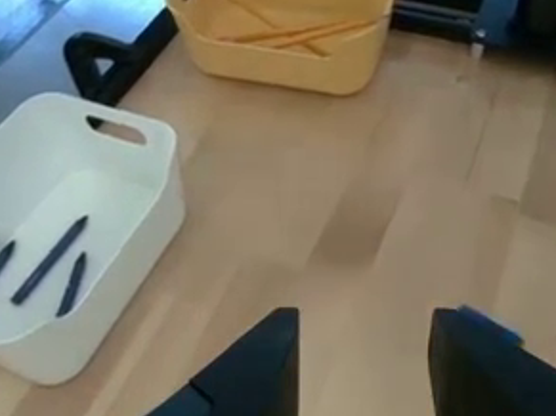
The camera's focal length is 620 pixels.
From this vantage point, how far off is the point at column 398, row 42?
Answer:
Around 636 millimeters.
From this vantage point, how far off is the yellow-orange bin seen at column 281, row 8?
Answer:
Around 675 millimeters.
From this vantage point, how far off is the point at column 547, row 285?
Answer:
Around 444 millimeters.
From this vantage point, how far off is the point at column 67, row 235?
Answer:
Around 500 millimeters.
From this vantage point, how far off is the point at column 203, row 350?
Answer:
Around 436 millimeters.
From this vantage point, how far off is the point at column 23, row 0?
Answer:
Around 2274 millimeters.
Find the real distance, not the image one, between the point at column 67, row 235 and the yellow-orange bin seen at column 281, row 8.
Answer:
Around 340 millimeters.
